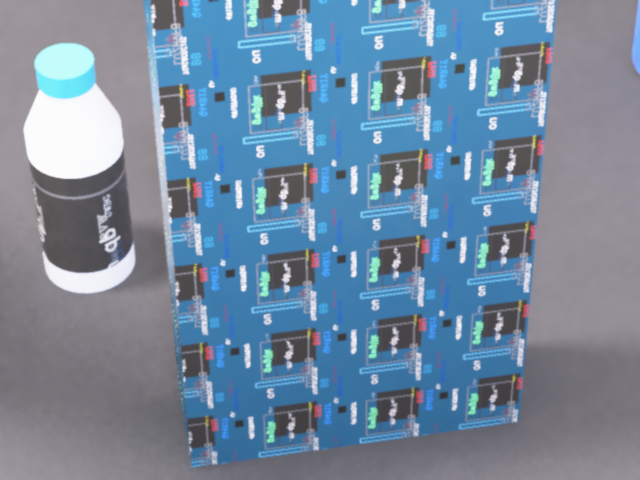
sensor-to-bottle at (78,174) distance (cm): 100
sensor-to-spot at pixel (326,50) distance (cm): 80
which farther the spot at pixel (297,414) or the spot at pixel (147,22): spot at pixel (297,414)
